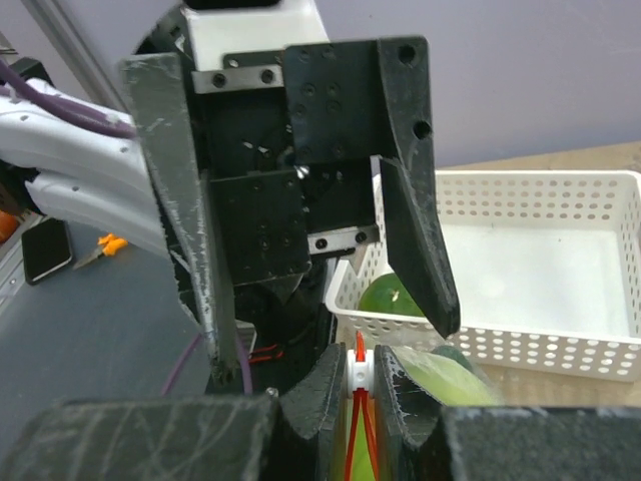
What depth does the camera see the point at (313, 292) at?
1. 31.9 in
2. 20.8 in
2
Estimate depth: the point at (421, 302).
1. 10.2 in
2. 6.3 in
2
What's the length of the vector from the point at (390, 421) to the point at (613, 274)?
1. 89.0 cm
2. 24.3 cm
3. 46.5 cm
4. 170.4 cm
3
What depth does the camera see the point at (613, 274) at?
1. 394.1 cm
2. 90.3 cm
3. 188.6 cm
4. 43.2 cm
4
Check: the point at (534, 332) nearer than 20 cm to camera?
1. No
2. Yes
1
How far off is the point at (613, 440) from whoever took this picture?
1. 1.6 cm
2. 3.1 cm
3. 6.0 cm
2
